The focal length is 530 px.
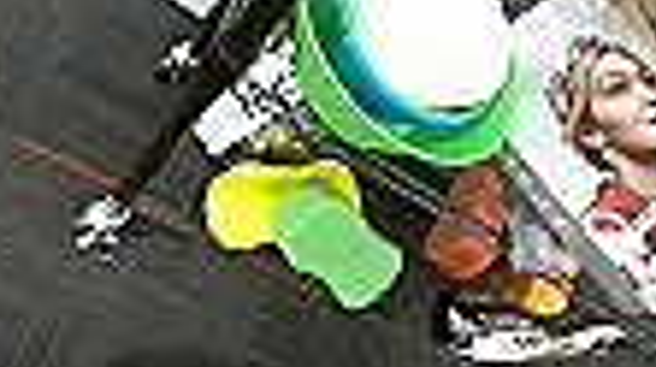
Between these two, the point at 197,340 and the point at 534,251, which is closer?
the point at 534,251

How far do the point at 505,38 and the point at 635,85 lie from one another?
0.15 metres

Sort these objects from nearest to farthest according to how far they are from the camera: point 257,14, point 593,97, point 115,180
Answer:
point 257,14, point 593,97, point 115,180

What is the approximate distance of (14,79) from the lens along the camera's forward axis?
0.85 m

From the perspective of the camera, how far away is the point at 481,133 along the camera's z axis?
1.370ft

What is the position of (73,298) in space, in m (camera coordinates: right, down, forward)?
(-0.402, 0.182, 0.811)

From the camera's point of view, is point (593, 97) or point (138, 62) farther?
point (138, 62)

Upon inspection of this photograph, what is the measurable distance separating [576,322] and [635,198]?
0.33 m

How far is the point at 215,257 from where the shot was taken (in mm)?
956

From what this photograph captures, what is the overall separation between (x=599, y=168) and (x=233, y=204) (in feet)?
1.45

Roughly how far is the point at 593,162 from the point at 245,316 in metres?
0.67

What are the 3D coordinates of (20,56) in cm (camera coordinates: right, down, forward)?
(-50.1, -20.6, 86.8)

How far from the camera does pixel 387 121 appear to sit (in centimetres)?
40.5

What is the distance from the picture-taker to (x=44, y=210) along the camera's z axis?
32.51 inches

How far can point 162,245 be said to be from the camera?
0.91 meters

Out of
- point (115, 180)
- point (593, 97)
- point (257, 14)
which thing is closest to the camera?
point (257, 14)

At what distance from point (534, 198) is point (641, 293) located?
0.12 metres

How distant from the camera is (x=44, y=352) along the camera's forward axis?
2.515 ft

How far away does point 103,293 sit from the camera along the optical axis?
837 mm

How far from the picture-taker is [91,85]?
2.983 ft

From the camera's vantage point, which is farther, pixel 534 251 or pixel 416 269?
pixel 416 269

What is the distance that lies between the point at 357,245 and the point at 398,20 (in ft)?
1.22

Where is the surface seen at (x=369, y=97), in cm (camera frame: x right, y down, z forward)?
(3.0, -6.1, 39.2)
